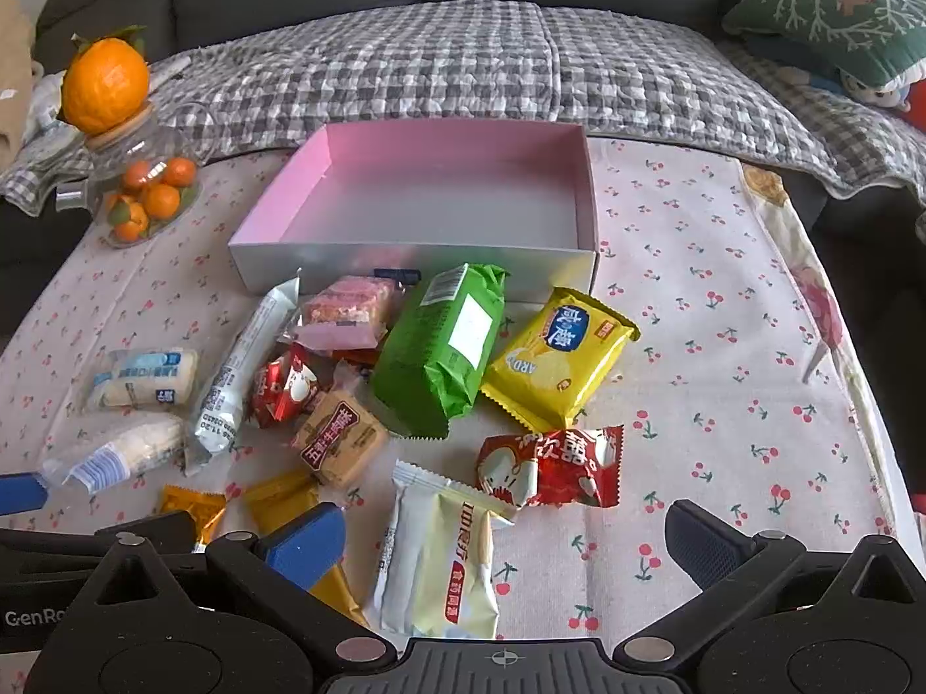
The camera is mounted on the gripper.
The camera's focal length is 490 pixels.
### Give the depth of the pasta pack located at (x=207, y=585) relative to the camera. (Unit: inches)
No pasta pack in view.

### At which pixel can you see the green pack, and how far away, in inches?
(x=443, y=346), 9.1 inches

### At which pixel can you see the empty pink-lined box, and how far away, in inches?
(x=439, y=194), 15.5 inches

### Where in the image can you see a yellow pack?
(x=559, y=360)

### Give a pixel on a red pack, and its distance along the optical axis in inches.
(x=551, y=469), 8.7 inches

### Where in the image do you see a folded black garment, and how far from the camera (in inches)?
Not found.

